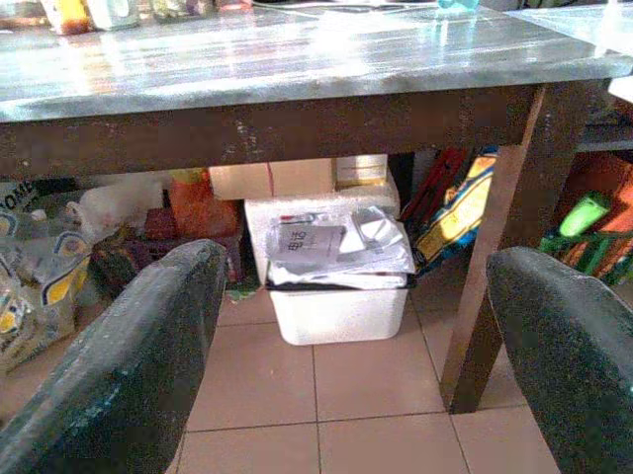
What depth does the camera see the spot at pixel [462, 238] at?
90.2 centimeters
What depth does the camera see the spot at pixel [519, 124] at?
43.5 centimeters
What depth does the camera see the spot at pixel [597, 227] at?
89.9 centimeters
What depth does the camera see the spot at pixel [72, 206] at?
98.5 centimeters
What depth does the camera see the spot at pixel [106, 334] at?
6.2 centimeters
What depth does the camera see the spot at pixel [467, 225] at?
86.7 centimeters
